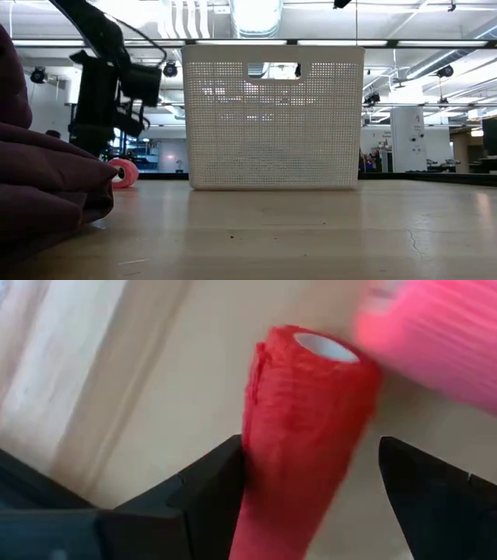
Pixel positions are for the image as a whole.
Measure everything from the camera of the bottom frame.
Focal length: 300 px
Say how far the tool tip is from the pink cube at <488, 320>. Reply in plain English. -> The pink cube at <488, 320> is 0.066m away.
How long is a straight line from the fingertips to the pink-red tube at <303, 431>? Reply in plain English. -> My estimate: 0.023m.
